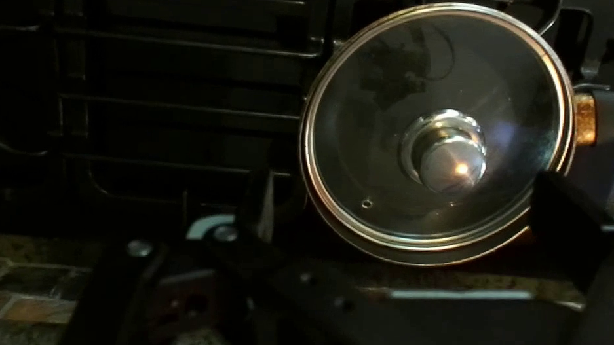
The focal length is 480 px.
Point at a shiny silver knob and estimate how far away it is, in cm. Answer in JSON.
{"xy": [443, 147], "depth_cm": 31.4}
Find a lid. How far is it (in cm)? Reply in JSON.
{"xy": [438, 122], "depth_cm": 33.0}
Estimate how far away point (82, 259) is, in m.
0.486
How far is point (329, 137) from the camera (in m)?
0.363
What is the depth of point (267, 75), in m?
0.414
